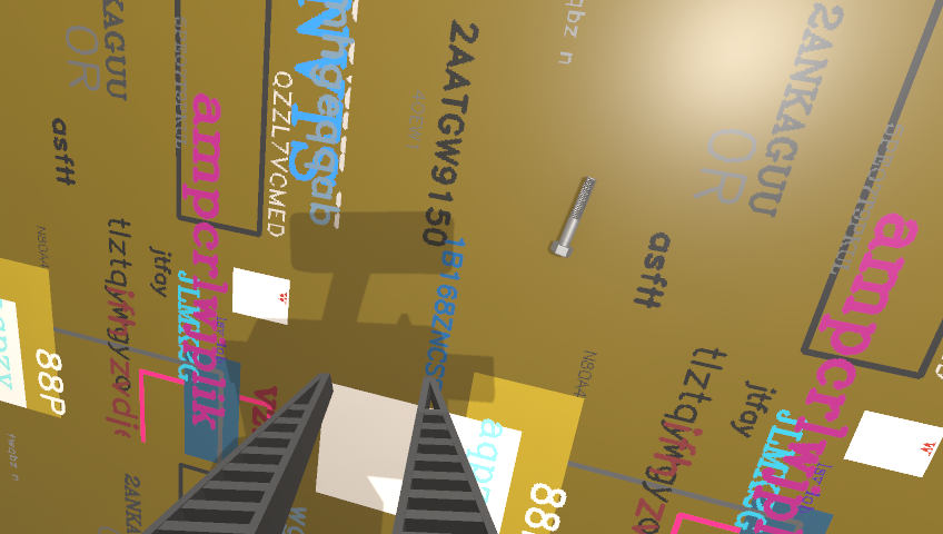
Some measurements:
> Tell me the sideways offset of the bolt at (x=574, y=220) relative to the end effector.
right 0.060 m
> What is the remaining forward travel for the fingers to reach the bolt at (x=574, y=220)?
around 0.101 m
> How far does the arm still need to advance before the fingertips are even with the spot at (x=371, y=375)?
around 0.096 m
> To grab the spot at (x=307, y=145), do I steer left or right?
left
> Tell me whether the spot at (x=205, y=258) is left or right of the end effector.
left
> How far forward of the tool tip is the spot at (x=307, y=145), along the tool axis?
around 0.131 m
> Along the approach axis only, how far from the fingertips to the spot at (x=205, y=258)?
around 0.124 m
